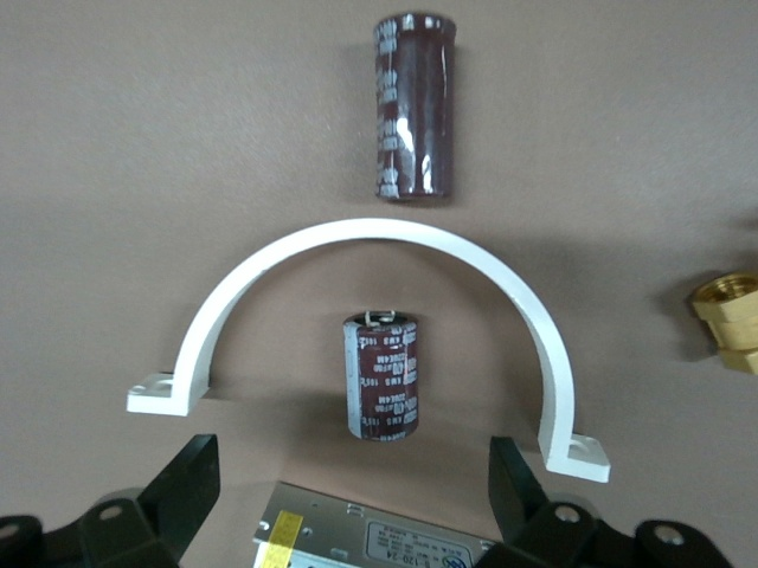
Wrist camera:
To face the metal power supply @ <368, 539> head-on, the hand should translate 0.4 cm right and 4.9 cm down.
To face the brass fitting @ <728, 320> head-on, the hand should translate 14.3 cm right and 4.9 cm up.
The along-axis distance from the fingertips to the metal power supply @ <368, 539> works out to 3.0 cm.
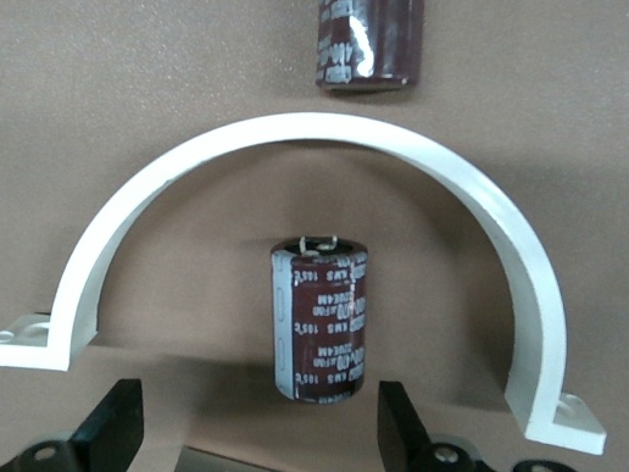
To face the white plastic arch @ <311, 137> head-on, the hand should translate 1.7 cm right and 9.2 cm up.
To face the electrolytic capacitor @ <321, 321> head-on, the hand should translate 2.0 cm right and 3.9 cm up.
